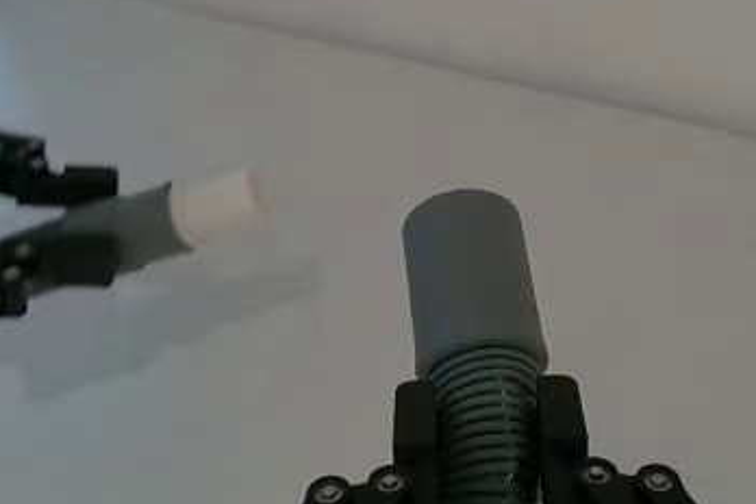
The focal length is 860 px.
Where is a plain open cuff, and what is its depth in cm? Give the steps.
Pixel: (472, 279)
Edges: (410, 288), (531, 276)
Apparent span = √((531 - 410)² + (288 - 276)²) = 122 px
Actual span ≈ 2.5 cm
Distance from the camera = focal length × actual span / apparent span = 860 × 2.5 / 122 = 17.6 cm
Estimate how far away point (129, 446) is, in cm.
34.3
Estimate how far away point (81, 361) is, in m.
0.382
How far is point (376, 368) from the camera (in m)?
0.358
